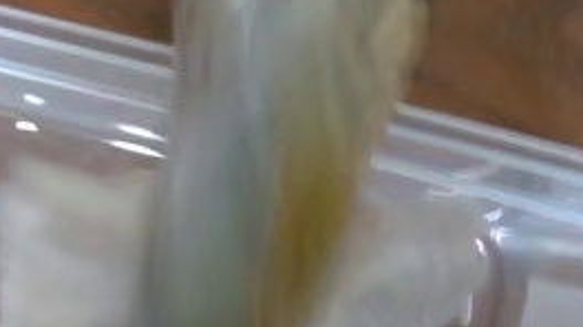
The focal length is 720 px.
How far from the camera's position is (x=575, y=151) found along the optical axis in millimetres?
247

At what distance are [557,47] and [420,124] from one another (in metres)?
0.050

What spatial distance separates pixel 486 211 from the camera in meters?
0.238

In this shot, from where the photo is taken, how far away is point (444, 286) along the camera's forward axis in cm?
23.3

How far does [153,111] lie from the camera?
224 mm

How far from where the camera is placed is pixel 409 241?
0.758 ft

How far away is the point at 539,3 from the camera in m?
0.250

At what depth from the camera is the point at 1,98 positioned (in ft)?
0.715

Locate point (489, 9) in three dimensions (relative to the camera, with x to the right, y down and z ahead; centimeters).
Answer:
(6.1, -4.9, 24.7)

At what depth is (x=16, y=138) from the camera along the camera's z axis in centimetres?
21.8

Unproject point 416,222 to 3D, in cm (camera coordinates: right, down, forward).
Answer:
(3.7, 1.8, 23.3)

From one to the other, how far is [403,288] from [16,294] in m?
0.120

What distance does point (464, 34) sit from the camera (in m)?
0.245

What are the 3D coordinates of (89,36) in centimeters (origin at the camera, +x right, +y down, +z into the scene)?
(-6.5, -4.1, 22.4)
